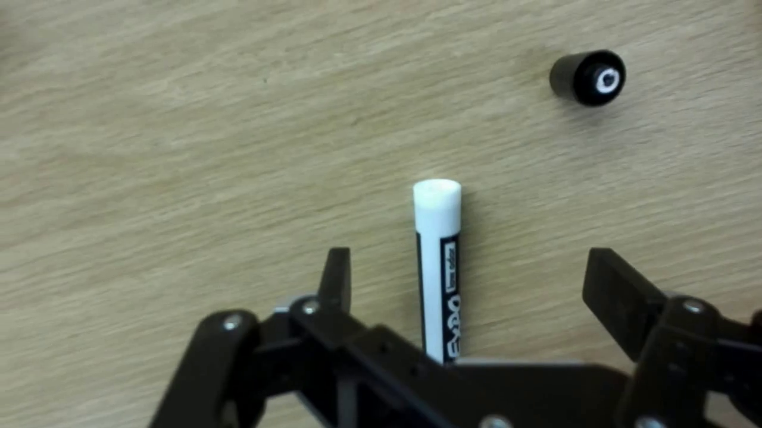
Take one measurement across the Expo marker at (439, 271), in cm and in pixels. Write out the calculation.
Actual span ≈ 1.5 cm
Edges: (419, 271), (458, 271)
Span in pixels = 458 - 419 = 39 px
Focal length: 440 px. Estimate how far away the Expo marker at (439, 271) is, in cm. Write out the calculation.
Depth = focal length × actual span / span in pixels = 440 × 1.5 / 39 = 16.9 cm
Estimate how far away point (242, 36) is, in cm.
15.8
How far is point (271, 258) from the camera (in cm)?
18.8
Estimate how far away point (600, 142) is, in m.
0.18
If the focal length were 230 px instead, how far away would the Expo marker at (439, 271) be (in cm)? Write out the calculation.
Depth = focal length × actual span / span in pixels = 230 × 1.5 / 39 = 8.8 cm
